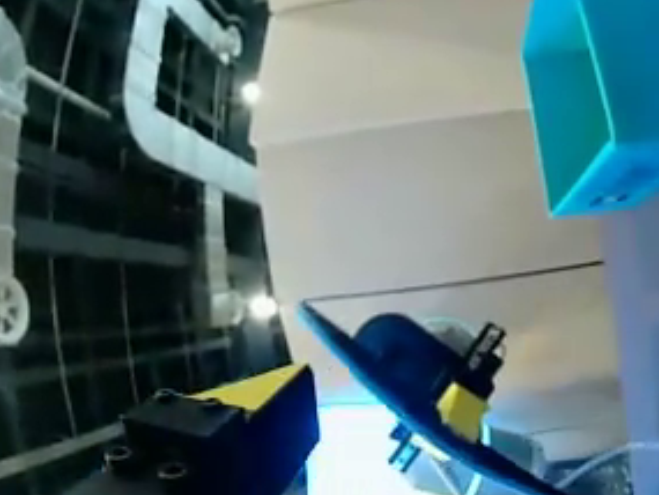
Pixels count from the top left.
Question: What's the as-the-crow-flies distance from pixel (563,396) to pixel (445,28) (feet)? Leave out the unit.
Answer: 5.7

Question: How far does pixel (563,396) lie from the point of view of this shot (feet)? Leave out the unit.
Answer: 6.2

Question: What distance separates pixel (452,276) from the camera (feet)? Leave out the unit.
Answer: 6.4

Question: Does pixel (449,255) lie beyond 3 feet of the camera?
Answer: Yes

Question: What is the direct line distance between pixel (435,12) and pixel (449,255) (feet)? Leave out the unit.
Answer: 3.7

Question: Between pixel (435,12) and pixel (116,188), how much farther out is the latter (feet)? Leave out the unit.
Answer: 9.6

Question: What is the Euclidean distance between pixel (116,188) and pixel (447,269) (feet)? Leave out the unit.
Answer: 13.7

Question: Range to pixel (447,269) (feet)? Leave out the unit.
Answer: 6.4

